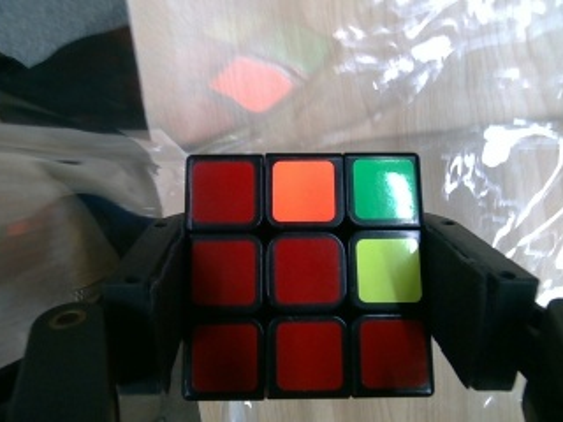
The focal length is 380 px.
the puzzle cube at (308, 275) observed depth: 0.090 m
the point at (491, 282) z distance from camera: 0.069 m
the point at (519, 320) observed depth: 0.070 m
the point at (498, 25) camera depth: 0.198 m
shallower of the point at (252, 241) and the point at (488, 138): The point at (252, 241)
